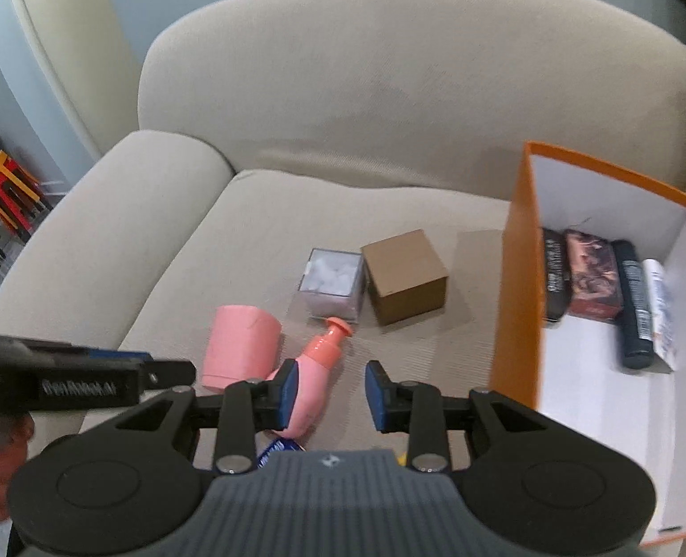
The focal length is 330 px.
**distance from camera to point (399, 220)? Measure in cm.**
approximately 36.7 cm

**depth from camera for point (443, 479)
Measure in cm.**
approximately 4.8 cm

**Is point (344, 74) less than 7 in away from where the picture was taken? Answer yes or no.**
no

